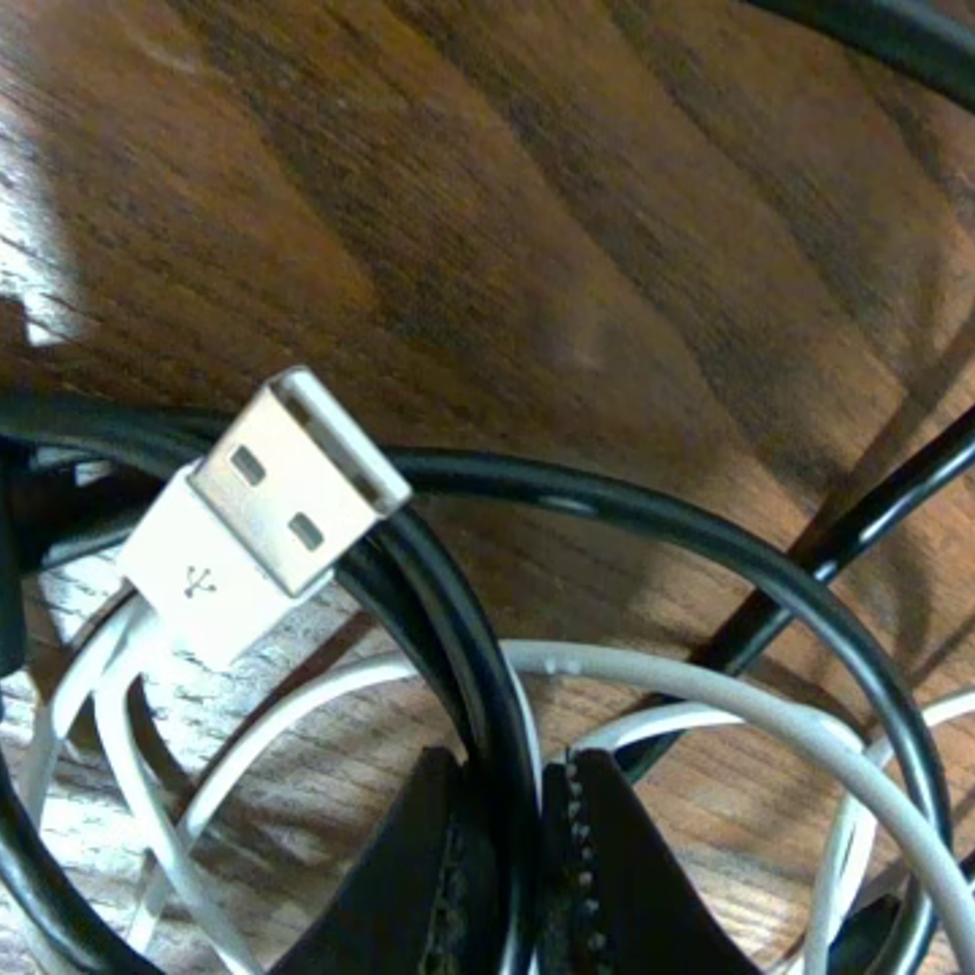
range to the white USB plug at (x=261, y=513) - 6.8 cm.
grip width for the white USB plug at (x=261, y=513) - 1.3 cm.
